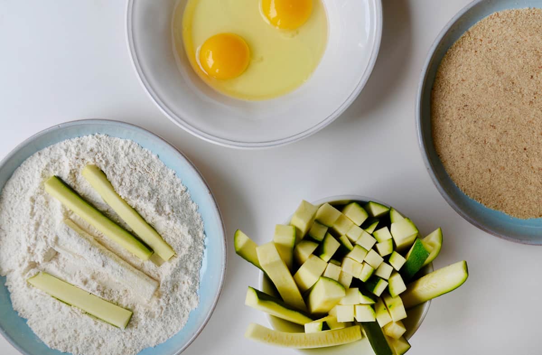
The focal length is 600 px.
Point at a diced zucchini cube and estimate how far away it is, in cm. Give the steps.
Pixel: (303, 218)
Edges: (297, 241), (309, 203)
Span in pixels = √((309 - 297)² + (241 - 203)²) = 40 px
Actual span ≈ 2.8 cm
Depth = focal length · actual span / span in pixels = 600 · 2.8 / 40 = 42.0 cm
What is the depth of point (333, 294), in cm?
39.0
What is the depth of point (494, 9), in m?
0.456
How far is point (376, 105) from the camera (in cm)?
47.3
